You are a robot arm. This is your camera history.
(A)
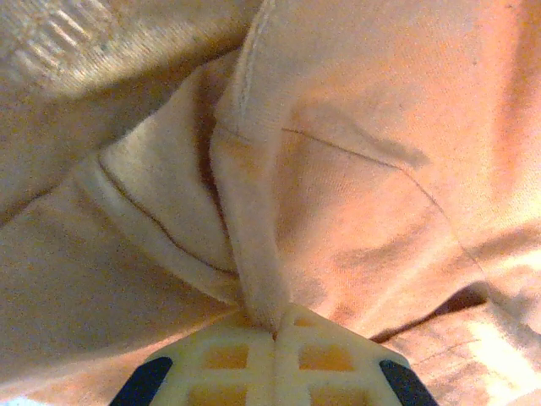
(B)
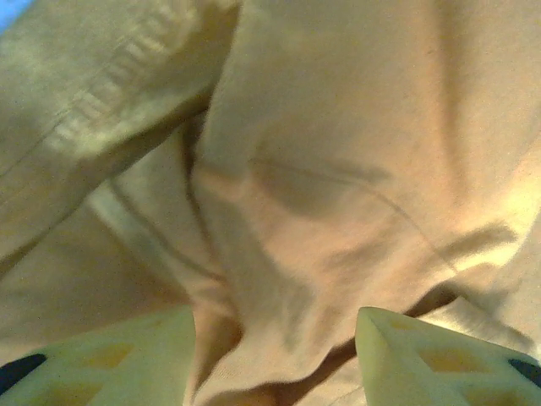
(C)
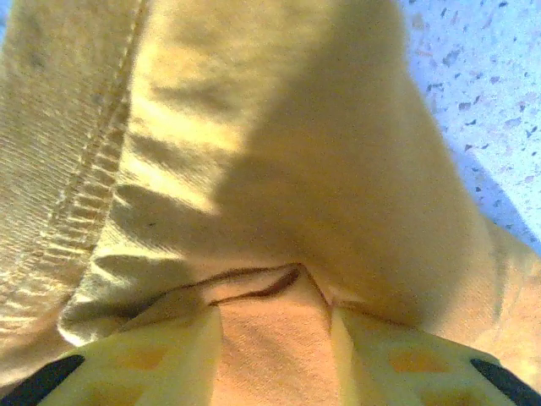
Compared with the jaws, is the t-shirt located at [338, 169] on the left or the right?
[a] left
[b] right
b

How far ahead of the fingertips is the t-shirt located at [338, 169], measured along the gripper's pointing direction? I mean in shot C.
0.4 in

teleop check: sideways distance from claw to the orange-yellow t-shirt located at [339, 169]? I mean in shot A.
Right: 0.6 in

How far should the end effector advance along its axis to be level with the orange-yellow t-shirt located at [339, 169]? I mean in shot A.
0.5 in

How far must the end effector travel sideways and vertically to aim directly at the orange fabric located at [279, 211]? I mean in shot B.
Right: 0.0 in, then up: 0.8 in

